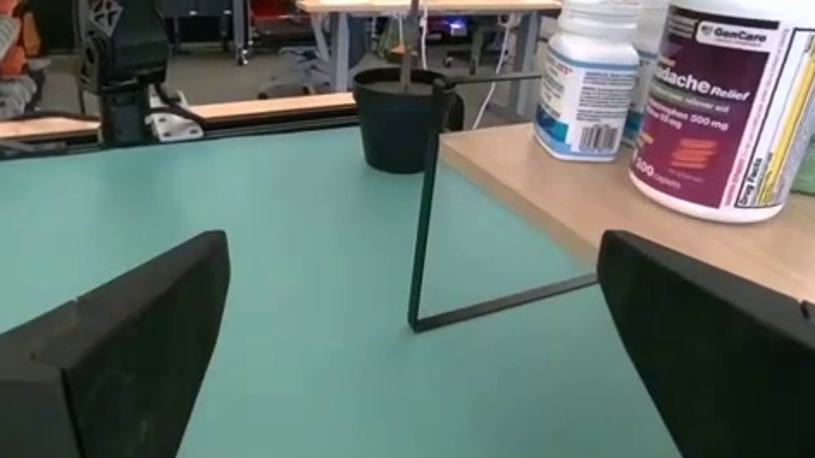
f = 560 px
Query: Taking leftward in the camera view as positive, is the sideways position of the smaller blue-labelled white bottle at pixel x=584, y=76 minus that of the gripper positive or negative?
Result: Negative.
Query: The smaller blue-labelled white bottle at pixel x=584, y=76 would linger in the frame longest under a pan in which direction, right or left?
Result: Right.
